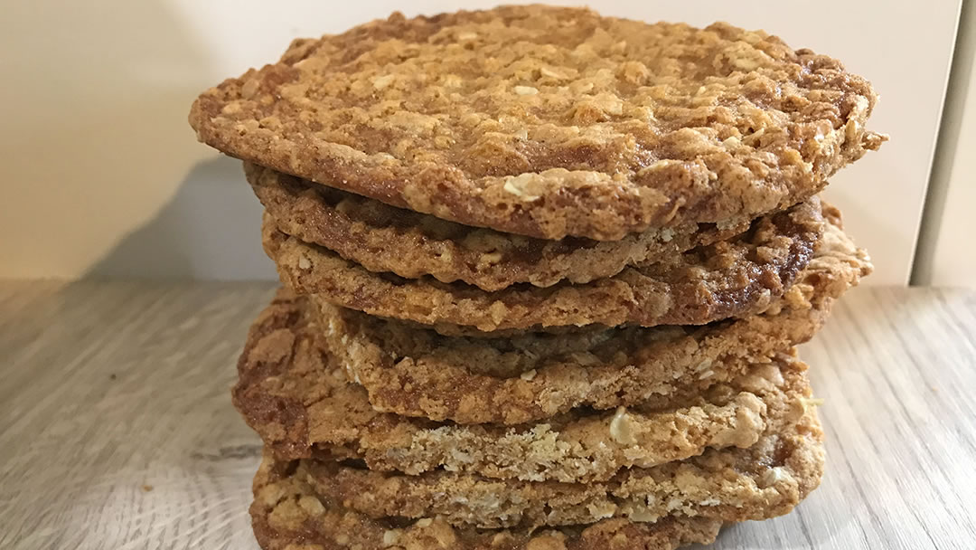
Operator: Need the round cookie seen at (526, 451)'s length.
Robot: 8.0 centimetres
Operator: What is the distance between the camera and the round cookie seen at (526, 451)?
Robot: 17.1 centimetres
